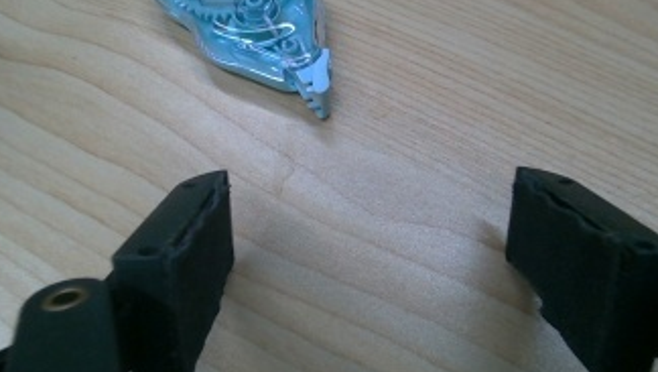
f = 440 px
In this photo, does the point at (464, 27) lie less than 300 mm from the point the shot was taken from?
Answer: yep
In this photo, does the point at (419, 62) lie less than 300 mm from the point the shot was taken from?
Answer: yep
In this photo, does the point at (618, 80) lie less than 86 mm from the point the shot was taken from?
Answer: nope
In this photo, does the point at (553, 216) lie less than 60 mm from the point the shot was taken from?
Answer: nope
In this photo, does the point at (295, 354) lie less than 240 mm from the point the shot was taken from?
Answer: yep
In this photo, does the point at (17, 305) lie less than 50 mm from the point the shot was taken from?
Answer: nope
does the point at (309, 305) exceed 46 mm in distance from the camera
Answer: yep
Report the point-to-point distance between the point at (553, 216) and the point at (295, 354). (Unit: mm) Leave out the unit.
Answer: 60
